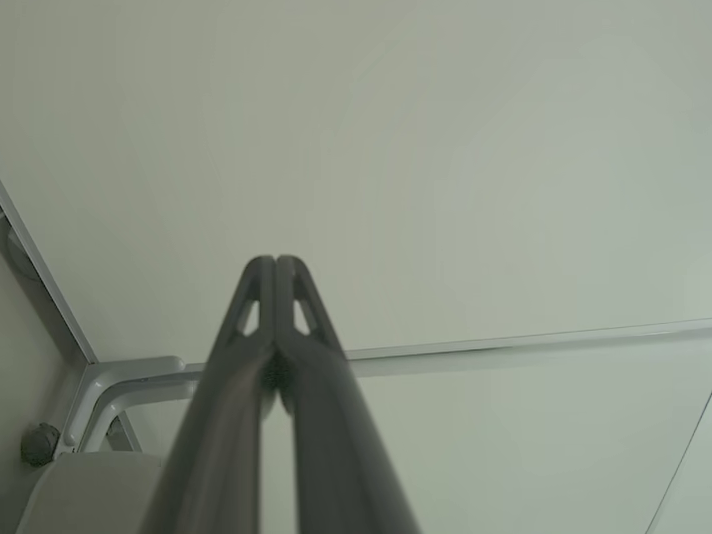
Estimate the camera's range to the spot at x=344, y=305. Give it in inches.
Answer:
32.9 inches
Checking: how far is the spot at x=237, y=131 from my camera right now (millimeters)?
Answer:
622 millimeters
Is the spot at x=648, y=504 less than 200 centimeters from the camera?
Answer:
Yes
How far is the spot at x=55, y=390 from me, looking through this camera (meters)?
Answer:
0.845 meters
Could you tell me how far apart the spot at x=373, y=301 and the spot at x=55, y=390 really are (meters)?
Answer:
0.605 meters
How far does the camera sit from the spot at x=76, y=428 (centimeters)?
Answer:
80.1 centimeters
